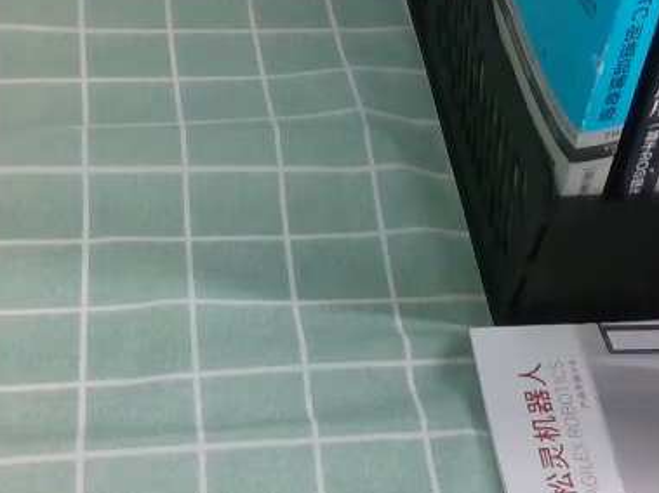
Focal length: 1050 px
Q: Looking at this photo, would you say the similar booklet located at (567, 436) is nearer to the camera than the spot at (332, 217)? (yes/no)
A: Yes.
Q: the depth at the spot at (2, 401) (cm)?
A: 45.8
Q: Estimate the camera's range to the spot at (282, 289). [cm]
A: 51.2
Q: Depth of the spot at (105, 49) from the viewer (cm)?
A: 61.3
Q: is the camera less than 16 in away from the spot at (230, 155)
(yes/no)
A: No.
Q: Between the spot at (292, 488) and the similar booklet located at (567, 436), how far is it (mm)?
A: 124
